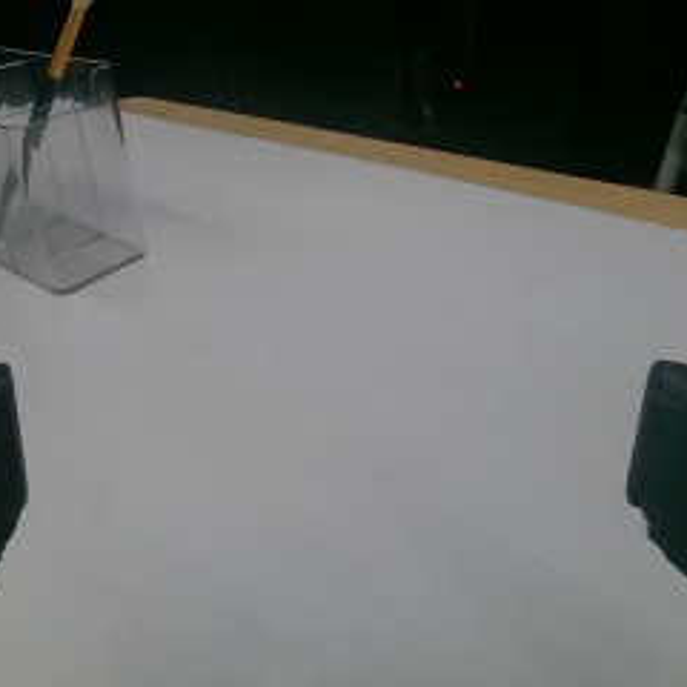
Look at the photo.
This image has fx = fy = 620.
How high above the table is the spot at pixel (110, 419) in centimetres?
0.0

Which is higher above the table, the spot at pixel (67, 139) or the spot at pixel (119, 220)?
spot at pixel (67, 139)

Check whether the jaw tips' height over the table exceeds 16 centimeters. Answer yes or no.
No

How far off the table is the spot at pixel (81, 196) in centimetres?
4.5

